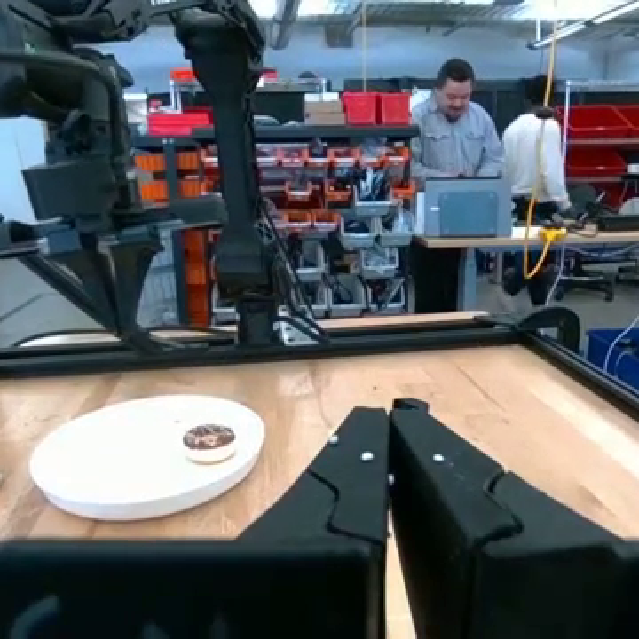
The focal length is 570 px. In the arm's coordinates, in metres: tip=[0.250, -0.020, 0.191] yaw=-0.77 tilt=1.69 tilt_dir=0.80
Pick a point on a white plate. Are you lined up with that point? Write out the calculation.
White plate: pixel (116, 473)
Going straight down, the gripper lands: below the picture
Gap right in the picture ~ -0.194 m
Gap up in the picture ~ 0.327 m
Picture right, in the arm's axes = (cos(yaw), sin(yaw)) = (cos(-0.77), sin(-0.77)) = (0.718, -0.696)
Picture up, in the arm's axes = (-sin(yaw), cos(yaw)) = (0.696, 0.718)
Move = gap right * picture right + gap up * picture up = -0.194 * (0.718, -0.696) + 0.327 * (0.696, 0.718) = (0.088, 0.370) m
New position = tip + move = (0.250, -0.020) + (0.088, 0.370) = (0.338, 0.350) m
Distance to move = sqrt(0.088**2 + 0.370**2) = 0.380 m
Lined up (within 0.02 m)? 0.380 >= 0.02, so no
